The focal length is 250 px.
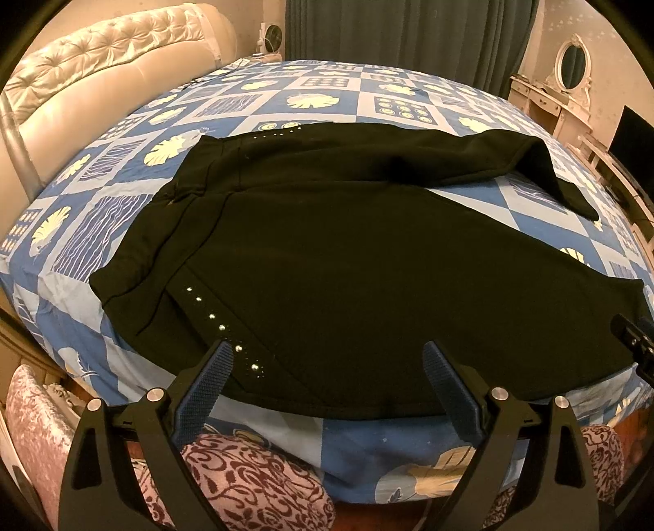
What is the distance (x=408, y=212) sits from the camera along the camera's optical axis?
23.8 cm

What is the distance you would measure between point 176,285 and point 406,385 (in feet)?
0.613

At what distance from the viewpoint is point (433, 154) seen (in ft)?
0.931

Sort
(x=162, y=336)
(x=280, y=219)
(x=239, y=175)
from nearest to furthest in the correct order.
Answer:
1. (x=162, y=336)
2. (x=280, y=219)
3. (x=239, y=175)

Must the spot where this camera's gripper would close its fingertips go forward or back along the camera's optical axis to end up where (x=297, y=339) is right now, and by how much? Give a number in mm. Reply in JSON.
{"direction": "forward", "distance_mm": 29}

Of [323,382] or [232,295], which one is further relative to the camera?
[232,295]

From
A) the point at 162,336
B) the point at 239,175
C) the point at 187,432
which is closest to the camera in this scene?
the point at 187,432

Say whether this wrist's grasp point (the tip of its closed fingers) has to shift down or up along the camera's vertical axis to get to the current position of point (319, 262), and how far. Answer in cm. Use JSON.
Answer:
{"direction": "up", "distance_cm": 4.3}

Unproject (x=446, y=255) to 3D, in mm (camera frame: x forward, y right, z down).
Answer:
(206, 107, -16)

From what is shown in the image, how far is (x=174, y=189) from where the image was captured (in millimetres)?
255

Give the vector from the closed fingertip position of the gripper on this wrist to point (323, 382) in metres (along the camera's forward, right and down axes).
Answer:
(0.013, -0.002, 0.032)

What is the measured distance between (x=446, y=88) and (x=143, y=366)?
1.286m

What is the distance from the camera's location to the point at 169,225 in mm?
216

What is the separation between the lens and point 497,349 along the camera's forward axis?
0.152 meters

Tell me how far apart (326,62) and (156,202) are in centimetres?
142.4

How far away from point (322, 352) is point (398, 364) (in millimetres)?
50

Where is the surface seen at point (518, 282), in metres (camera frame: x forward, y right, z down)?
(0.189, 0.182, 0.010)

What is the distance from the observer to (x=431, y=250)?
20.9cm

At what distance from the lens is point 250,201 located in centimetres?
23.6

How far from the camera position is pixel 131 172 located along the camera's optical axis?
1.072 ft

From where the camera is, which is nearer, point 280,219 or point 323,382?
point 323,382

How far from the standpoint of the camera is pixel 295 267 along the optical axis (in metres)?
0.192

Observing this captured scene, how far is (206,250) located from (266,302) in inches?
3.15

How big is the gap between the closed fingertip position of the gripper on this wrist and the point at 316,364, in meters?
0.031

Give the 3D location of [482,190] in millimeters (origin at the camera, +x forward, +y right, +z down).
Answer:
(294, 221, -118)

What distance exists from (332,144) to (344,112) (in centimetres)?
20.1

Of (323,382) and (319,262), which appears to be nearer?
(323,382)
